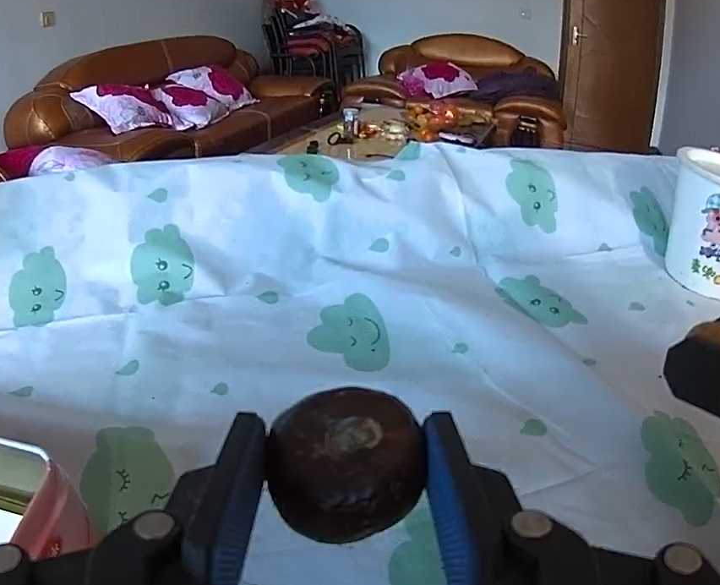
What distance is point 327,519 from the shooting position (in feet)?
0.34

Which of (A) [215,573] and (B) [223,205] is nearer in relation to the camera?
(A) [215,573]

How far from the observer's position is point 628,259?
0.38 metres

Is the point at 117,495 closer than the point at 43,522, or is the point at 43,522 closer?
the point at 43,522

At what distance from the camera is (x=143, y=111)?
2137 millimetres

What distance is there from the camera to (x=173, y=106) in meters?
2.40

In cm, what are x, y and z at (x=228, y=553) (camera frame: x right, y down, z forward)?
(-2.2, 4.4, 7.8)

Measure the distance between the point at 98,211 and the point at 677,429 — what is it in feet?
1.24

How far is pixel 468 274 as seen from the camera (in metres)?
0.35

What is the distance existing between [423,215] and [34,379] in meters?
0.28

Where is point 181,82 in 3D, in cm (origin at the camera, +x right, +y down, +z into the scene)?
(-102.2, -121.4, 268.0)

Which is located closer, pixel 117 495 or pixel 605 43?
pixel 117 495

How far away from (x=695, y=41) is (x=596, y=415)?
13.495 feet

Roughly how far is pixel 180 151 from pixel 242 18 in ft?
7.73

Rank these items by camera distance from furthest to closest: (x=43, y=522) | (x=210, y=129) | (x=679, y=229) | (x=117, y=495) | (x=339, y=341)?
(x=210, y=129), (x=679, y=229), (x=339, y=341), (x=117, y=495), (x=43, y=522)

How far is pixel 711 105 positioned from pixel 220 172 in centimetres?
373.7

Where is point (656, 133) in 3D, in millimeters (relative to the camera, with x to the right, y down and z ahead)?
(2539, -1352, 3751)

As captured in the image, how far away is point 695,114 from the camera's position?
308.1 centimetres

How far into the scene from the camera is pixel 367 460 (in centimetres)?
10.6

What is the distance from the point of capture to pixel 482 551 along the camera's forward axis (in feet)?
0.24

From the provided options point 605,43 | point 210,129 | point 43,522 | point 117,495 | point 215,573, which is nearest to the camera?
point 215,573

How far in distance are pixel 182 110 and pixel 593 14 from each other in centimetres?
329.6

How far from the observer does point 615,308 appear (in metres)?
0.32
